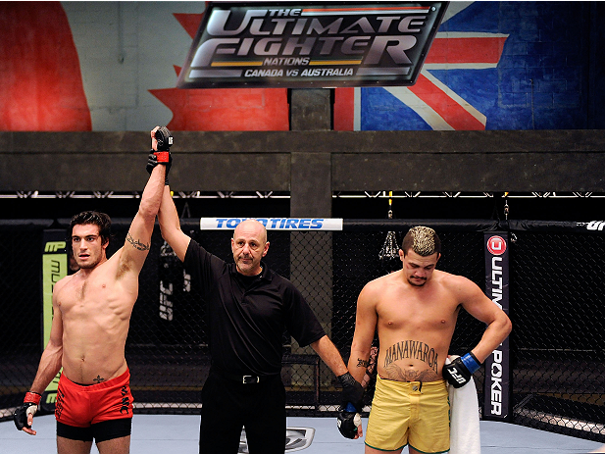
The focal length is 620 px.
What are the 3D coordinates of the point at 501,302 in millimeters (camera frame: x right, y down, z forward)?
(1683, 638, 5212)

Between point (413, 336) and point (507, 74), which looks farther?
point (507, 74)

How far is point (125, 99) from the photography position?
28.4 ft

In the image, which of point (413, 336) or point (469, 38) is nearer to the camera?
point (413, 336)

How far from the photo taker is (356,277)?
31.9ft

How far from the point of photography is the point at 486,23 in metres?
8.43

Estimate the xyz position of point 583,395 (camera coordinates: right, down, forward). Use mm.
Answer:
(3213, 1925, 7038)

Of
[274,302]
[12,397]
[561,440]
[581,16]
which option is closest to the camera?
[274,302]

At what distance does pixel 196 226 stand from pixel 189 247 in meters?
1.99

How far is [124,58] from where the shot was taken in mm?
8639

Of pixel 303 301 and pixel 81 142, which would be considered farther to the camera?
pixel 81 142

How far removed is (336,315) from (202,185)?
338 centimetres

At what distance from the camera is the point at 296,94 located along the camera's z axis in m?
7.35

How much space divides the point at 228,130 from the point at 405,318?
5184 mm

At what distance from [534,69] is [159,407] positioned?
6.43 meters

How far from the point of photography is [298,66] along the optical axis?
7.24 meters

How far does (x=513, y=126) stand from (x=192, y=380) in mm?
5385

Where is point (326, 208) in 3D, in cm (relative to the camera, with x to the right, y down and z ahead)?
(28, -22, 721)

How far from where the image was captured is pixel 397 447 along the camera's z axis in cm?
332

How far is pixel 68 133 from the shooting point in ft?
24.0

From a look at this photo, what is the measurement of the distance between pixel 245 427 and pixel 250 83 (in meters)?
4.87

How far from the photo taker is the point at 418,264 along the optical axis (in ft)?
10.7

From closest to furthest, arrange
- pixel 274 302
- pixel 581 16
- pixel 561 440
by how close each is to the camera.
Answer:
pixel 274 302
pixel 561 440
pixel 581 16
